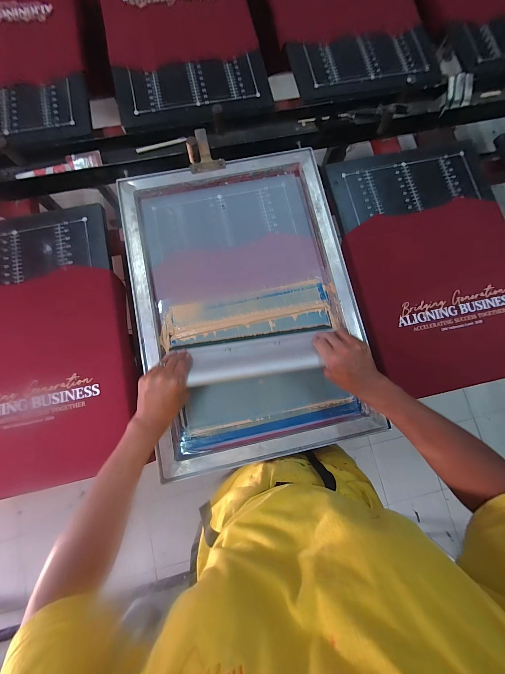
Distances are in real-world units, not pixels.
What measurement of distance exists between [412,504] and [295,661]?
1376 mm

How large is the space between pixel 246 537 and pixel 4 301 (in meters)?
0.651

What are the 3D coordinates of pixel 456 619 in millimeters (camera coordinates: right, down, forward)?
(143, 198, 169)

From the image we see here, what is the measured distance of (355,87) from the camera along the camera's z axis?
0.616 m

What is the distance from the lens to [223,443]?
49.0cm

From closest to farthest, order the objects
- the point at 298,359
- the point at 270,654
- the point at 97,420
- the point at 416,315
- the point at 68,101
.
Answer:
1. the point at 270,654
2. the point at 298,359
3. the point at 97,420
4. the point at 416,315
5. the point at 68,101

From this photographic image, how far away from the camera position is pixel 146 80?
24.28 inches

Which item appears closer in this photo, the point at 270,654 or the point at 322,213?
the point at 270,654

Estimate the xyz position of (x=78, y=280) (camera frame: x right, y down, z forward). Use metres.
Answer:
(-0.387, -0.126, 0.537)

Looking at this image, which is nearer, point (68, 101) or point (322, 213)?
point (322, 213)

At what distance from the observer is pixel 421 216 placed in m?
0.592

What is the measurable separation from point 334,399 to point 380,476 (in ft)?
3.357

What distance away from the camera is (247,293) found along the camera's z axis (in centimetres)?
54.5

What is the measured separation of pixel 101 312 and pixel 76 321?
5.5 centimetres

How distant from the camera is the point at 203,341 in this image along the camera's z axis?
0.520 m

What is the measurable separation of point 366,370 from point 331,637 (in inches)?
12.29

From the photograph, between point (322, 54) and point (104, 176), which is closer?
point (104, 176)

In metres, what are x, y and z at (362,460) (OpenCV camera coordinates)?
(0.567, 0.634, 1.243)

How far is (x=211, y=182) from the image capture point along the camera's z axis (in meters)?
0.572

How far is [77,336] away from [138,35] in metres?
0.866

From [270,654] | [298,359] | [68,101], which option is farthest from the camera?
[68,101]

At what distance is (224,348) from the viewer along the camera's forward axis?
1.580ft

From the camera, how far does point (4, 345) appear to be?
49.7 cm
